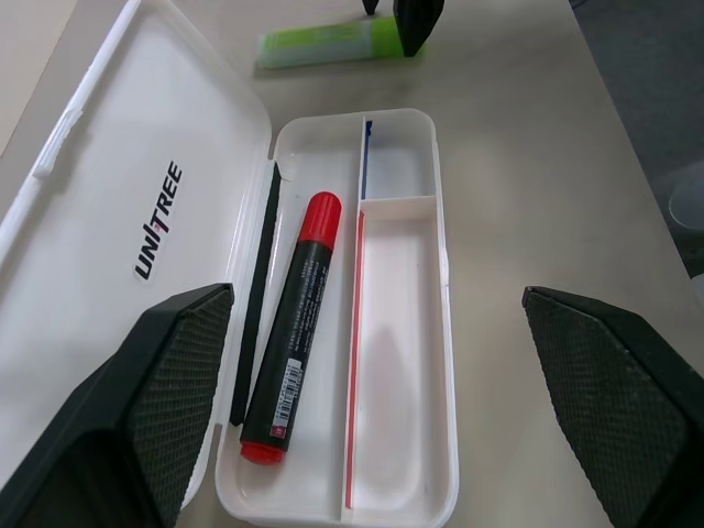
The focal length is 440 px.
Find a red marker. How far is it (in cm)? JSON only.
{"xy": [265, 439], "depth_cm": 15.8}
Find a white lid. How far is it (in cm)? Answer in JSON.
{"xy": [157, 109], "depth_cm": 16.8}
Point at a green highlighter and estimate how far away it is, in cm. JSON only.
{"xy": [365, 39], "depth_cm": 27.2}
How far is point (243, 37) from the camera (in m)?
0.316
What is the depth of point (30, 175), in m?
0.115
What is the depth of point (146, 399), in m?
0.061
